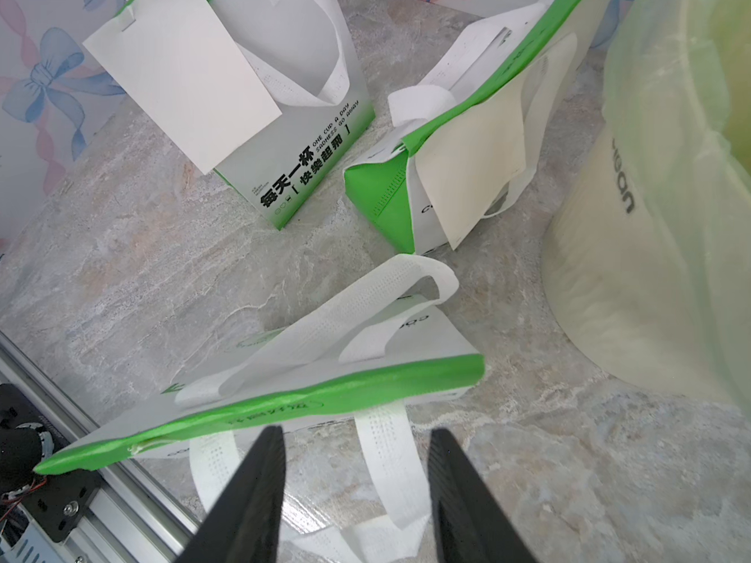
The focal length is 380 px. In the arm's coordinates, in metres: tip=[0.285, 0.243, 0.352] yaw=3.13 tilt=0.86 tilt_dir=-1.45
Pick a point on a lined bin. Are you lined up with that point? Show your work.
Lined bin: pixel (636, 273)
Going straight down, the gripper lands at: (396, 424)
Gap right in the picture ≈ 0.143 m
Gap up in the picture ≈ 0.076 m
Picture right, in the arm's axes = (cos(yaw), sin(yaw)) = (cos(3.13), sin(3.13)) = (-1.000, 0.012)
Picture up, in the arm's axes = (-sin(yaw), cos(yaw)) = (-0.012, -1.000)
Move = gap right * picture right + gap up * picture up = 0.143 * (-1.000, 0.012) + 0.076 * (-0.012, -1.000) = (-0.144, -0.074) m
New position = tip + move = (0.285, 0.243) + (-0.144, -0.074) = (0.141, 0.169) m
Length of the move = sqrt((-0.144)^2 + (-0.074)^2) = 0.162 m
Lined up (within 0.02 m)? 0.162 >= 0.02, so no
